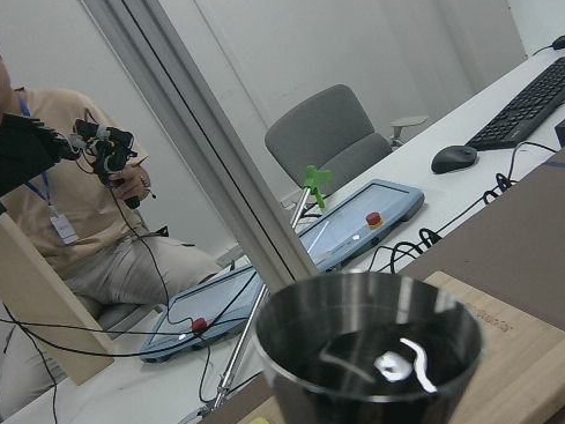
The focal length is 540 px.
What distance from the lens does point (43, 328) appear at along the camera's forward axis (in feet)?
3.843

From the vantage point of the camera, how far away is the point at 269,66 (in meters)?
2.623

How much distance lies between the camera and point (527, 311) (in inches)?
20.54

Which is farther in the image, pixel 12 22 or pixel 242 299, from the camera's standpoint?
pixel 12 22

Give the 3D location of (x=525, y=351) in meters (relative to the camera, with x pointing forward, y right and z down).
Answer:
(0.458, 0.213, 0.123)

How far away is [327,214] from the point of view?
123.1cm

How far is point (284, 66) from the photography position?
264.7cm

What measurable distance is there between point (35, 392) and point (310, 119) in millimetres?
1303

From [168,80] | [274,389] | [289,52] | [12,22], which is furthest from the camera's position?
[289,52]

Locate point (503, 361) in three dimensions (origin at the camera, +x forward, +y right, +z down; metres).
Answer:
(0.462, 0.195, 0.132)

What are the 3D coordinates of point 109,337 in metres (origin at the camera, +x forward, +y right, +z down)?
(1.285, -0.404, 0.295)

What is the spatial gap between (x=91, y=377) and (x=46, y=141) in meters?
0.519

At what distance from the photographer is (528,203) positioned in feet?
2.256

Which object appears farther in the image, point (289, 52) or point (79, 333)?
point (289, 52)

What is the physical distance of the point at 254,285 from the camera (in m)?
1.106

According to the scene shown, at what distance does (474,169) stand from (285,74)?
1.699 m

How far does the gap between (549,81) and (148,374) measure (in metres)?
1.127

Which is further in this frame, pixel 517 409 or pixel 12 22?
pixel 12 22

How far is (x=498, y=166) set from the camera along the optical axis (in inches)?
41.61

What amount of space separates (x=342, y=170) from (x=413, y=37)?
3.459ft

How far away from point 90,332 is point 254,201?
0.768 metres

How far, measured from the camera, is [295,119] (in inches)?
81.37

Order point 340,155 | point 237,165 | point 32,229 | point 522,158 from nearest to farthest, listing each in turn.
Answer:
1. point 237,165
2. point 522,158
3. point 32,229
4. point 340,155
